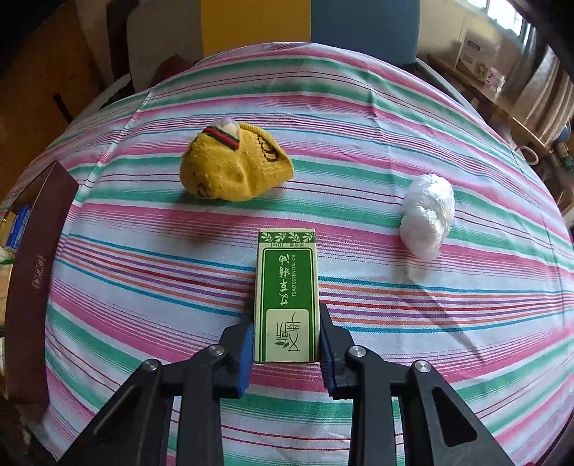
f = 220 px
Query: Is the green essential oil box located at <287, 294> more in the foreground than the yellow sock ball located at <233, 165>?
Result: yes
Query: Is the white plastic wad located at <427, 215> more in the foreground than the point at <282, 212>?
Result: yes
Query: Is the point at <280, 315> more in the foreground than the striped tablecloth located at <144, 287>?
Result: yes
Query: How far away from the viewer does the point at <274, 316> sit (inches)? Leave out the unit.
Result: 3.9
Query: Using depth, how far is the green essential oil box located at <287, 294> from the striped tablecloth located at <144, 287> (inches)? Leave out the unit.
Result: 4.2
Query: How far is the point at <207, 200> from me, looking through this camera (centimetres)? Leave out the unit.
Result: 16.5
